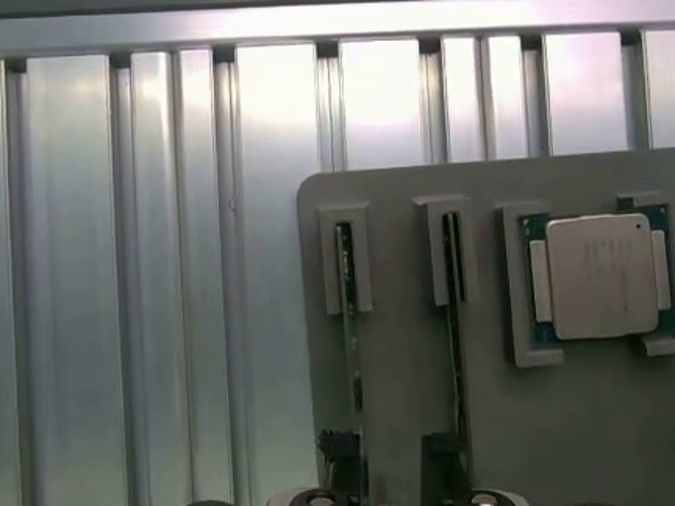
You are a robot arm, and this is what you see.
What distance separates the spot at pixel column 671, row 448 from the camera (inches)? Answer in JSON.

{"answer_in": 9.0}

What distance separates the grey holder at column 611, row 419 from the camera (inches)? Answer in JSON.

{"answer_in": 8.9}

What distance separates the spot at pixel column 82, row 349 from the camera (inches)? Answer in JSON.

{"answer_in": 9.3}

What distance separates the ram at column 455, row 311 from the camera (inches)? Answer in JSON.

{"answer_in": 8.1}

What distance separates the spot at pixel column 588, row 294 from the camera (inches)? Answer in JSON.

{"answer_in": 8.4}

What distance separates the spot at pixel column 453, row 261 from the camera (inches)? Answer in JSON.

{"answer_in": 7.9}

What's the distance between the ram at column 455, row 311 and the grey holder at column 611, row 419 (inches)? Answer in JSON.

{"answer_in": 3.1}

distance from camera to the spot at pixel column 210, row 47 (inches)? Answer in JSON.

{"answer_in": 9.3}

